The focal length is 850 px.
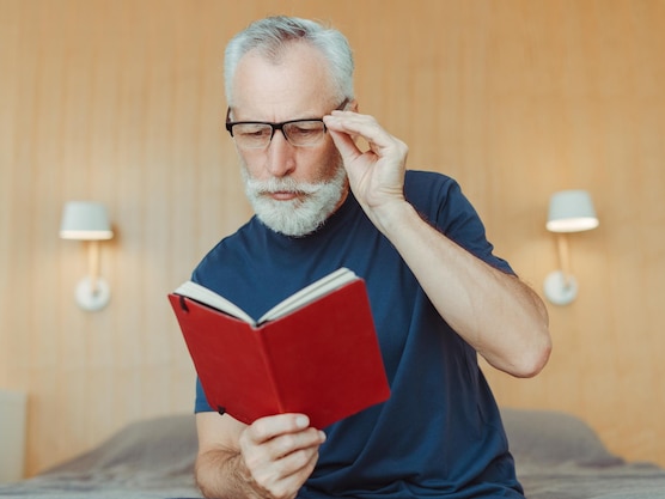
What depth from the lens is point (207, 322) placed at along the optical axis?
97 cm

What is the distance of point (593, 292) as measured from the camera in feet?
10.0

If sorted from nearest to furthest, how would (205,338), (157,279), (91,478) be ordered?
(205,338)
(91,478)
(157,279)

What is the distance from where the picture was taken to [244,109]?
134 cm

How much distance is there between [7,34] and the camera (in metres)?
3.04

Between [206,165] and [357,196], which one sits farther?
[206,165]

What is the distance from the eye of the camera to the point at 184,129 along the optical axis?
3.03m

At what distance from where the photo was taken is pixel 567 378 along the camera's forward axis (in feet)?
9.80

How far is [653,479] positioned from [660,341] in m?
0.99

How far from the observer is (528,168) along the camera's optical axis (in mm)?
3101

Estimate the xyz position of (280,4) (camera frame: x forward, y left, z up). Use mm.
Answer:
(3110, 189, 892)

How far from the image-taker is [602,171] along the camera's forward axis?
311 centimetres

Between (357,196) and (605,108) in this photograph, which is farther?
(605,108)

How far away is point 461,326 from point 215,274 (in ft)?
1.47

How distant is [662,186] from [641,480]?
1336 mm

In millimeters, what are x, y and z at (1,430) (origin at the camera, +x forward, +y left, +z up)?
(2644, 1018, -556)

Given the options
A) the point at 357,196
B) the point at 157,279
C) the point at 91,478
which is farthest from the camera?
the point at 157,279

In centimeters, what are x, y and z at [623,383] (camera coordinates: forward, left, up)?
(300, -103, -47)

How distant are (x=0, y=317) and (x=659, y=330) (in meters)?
2.29

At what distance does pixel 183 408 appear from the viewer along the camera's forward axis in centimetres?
290

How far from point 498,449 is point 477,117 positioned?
207 centimetres

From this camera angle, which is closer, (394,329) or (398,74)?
(394,329)

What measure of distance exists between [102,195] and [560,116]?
1.67 meters
